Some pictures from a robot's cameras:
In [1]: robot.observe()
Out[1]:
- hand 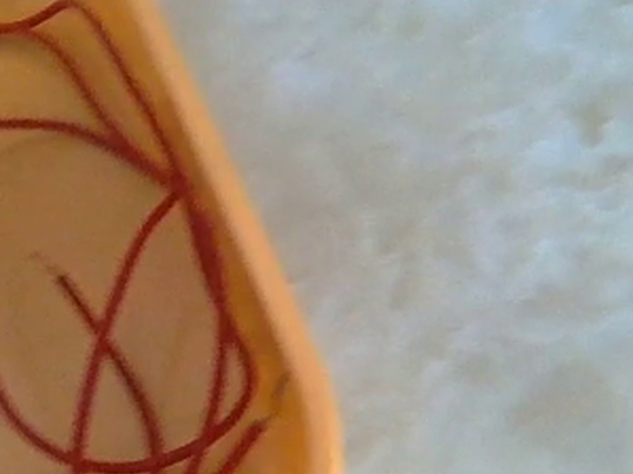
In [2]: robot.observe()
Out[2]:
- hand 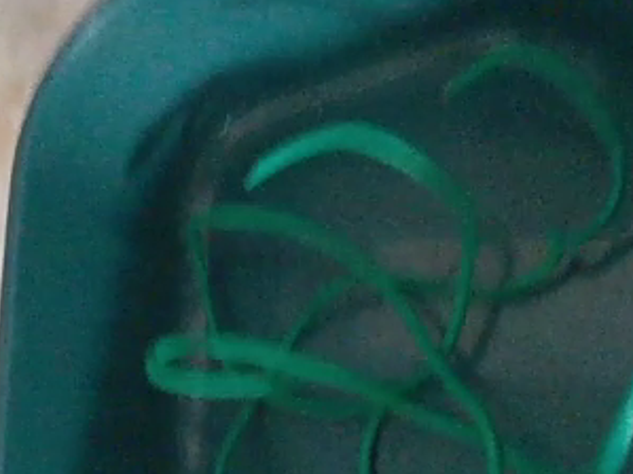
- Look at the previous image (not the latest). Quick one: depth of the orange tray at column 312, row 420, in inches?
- approximately 6.2 inches
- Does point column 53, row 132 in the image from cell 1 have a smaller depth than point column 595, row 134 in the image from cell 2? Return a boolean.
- false
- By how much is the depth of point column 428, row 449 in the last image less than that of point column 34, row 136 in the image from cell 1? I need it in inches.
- 2.1 inches
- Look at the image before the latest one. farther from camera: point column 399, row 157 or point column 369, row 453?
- point column 399, row 157
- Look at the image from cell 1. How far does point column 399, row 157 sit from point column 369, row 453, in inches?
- approximately 3.5 inches
